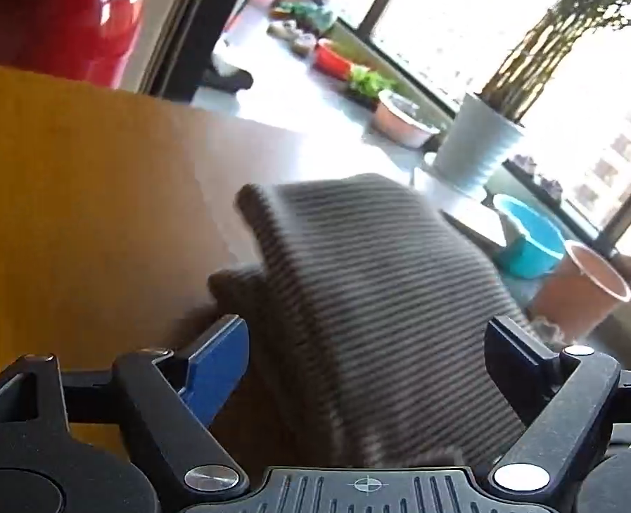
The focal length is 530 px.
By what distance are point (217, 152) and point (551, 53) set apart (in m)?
1.933

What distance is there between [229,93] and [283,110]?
10.01 inches

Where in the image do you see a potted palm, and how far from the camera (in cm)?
(475,141), 202.2 cm

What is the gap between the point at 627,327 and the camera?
1828 millimetres

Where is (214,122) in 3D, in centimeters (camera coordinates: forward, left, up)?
(47.0, 9.4, 12.2)

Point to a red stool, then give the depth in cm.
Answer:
(60,1), 50.5 cm

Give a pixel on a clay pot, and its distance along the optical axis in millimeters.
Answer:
[582,288], 1593 millimeters

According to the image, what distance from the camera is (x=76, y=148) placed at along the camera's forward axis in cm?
33.6

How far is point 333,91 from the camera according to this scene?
2.652 metres

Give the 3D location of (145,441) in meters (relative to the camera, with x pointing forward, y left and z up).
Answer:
(0.078, 0.027, -0.030)

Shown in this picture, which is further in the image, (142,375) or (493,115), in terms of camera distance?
(493,115)

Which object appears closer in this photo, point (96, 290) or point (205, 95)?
point (96, 290)

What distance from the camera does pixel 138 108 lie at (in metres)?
0.419

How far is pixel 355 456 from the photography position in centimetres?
21.0

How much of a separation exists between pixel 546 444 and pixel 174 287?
9.81 inches

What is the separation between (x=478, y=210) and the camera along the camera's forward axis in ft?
5.377

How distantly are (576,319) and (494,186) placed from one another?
0.854 m

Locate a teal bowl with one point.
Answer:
(532, 233)

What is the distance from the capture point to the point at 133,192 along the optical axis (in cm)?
33.5

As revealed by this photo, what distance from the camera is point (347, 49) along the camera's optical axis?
3096mm

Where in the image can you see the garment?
(364,283)

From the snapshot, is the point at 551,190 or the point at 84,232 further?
the point at 551,190
